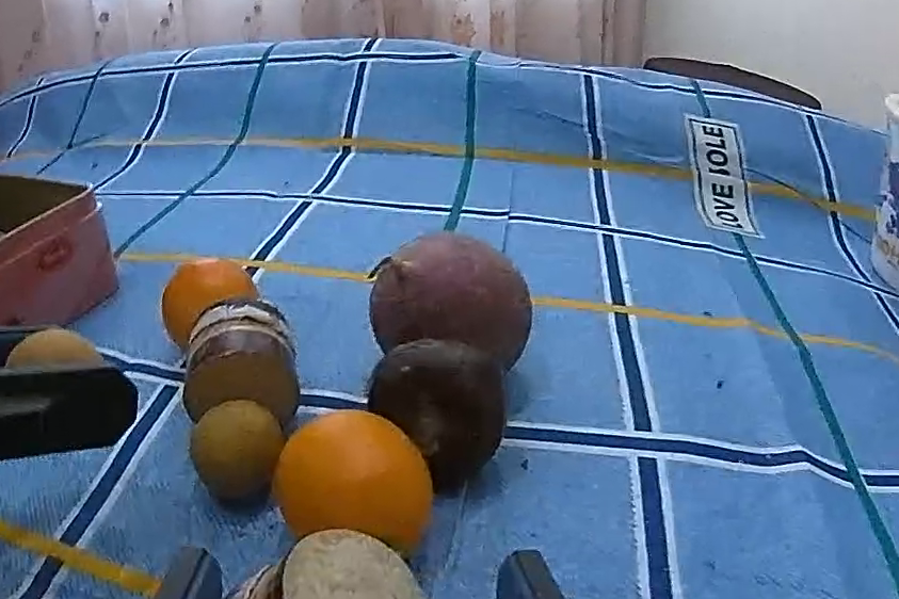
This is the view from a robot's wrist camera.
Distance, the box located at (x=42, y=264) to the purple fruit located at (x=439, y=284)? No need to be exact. about 16 cm
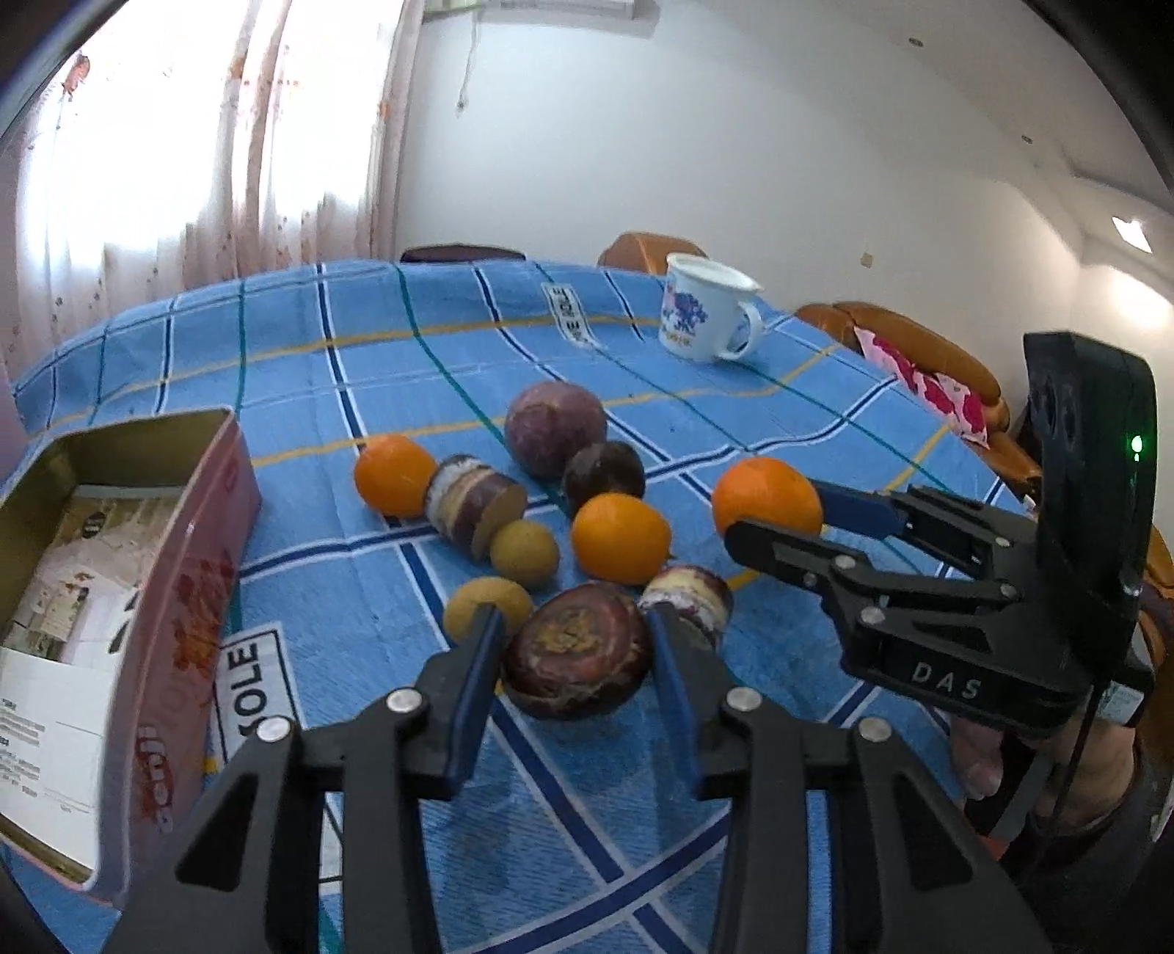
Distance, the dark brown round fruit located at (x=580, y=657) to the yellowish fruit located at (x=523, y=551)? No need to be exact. about 7 cm
